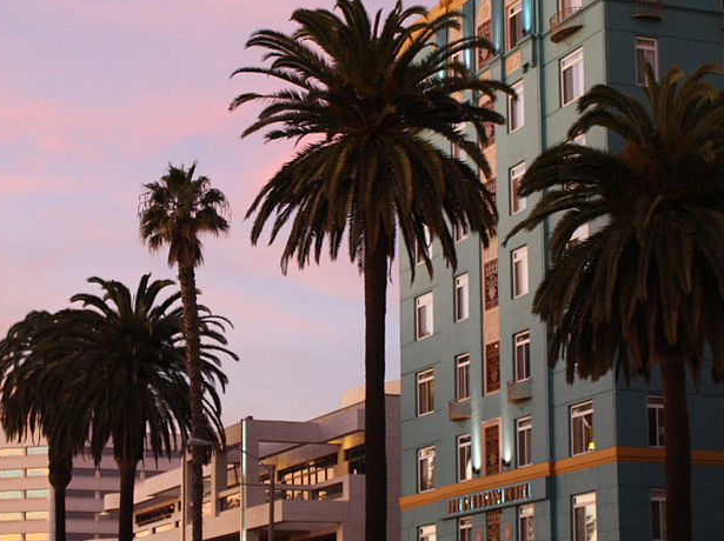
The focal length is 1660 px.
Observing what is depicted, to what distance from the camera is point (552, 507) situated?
2142 inches

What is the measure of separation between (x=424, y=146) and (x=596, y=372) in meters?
7.01

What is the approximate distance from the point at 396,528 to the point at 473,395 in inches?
622

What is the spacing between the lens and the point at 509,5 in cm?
5990

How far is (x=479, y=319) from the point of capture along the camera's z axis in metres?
59.9

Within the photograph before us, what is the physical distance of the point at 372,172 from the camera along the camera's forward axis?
40932mm

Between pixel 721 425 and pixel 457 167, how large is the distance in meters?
16.5

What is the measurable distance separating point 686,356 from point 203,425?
25.1 meters

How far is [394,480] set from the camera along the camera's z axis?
74.0 metres

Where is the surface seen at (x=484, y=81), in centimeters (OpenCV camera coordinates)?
(308, -477, 4248)

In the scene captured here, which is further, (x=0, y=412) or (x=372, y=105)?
(x=0, y=412)

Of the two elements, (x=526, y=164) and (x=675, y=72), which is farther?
(x=526, y=164)

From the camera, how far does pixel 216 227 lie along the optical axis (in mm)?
61969

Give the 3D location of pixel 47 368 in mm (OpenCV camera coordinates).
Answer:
(-11814, 3688, 61625)

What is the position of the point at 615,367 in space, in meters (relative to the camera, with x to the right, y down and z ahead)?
(6.51, 2.51, 43.23)

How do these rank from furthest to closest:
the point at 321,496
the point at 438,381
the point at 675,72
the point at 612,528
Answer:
the point at 321,496, the point at 438,381, the point at 612,528, the point at 675,72

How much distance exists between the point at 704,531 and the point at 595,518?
3469mm

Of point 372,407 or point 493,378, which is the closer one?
point 372,407

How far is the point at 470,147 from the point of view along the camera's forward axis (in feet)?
140

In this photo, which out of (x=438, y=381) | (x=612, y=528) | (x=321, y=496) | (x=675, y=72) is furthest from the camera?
(x=321, y=496)

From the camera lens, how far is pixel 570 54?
56044 millimetres

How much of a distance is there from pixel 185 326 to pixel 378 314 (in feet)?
67.9

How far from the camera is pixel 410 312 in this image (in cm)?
6510
